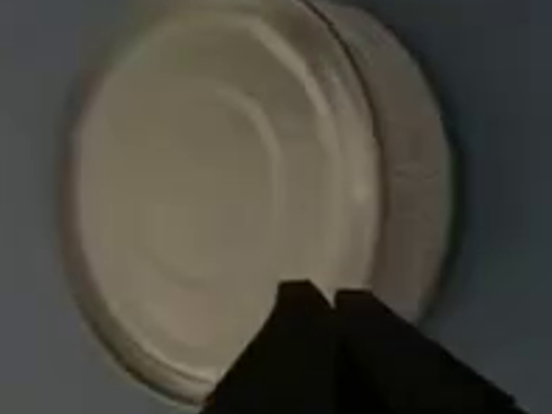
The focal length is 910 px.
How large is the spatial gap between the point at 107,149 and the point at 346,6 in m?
0.06

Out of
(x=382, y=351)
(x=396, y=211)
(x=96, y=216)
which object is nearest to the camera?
(x=382, y=351)

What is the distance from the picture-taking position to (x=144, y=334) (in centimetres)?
17.4

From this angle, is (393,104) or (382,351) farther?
(393,104)

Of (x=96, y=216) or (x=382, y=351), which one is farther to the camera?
(x=96, y=216)

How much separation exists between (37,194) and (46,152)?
0.01 meters

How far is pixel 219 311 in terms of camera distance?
0.536ft

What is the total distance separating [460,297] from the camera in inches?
6.92

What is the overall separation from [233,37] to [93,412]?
12.5 centimetres

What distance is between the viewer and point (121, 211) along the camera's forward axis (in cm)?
18.0

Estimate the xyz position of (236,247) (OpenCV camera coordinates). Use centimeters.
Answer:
(-0.7, 0.7, 16.1)

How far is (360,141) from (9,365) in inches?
6.32

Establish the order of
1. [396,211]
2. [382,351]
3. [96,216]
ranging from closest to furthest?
1. [382,351]
2. [396,211]
3. [96,216]

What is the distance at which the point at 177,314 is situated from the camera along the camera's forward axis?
0.555ft

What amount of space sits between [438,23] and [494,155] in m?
0.03

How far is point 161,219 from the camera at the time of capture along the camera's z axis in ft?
0.57

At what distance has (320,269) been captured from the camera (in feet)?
0.50

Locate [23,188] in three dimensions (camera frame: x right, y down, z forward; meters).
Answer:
(-0.072, -0.005, 0.260)

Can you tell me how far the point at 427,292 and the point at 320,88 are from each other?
50 mm

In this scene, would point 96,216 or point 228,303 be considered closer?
point 228,303

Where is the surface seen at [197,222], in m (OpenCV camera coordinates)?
(-0.014, 0.003, 0.167)

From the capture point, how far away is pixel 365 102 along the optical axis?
0.15 metres

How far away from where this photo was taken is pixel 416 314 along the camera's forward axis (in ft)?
0.58
